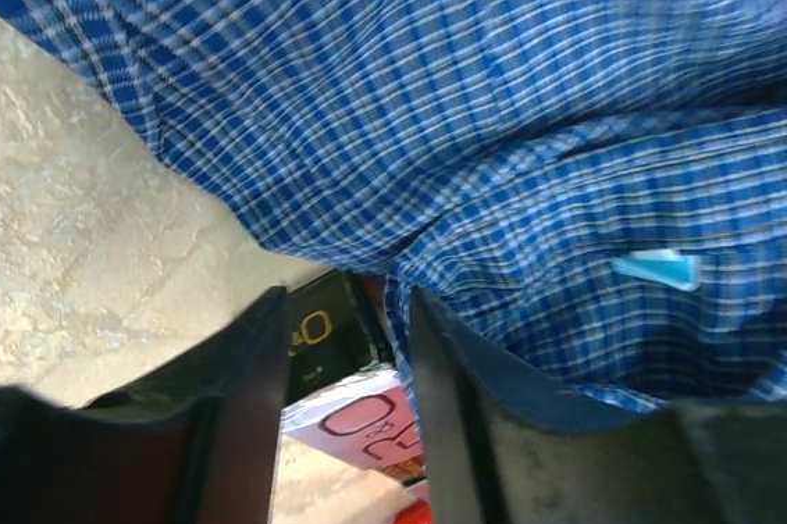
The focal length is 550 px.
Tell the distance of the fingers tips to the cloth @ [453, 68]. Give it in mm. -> about 65mm
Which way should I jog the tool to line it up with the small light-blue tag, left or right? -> right
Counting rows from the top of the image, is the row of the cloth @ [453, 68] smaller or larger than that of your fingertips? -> smaller
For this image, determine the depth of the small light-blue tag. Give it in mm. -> about 156mm
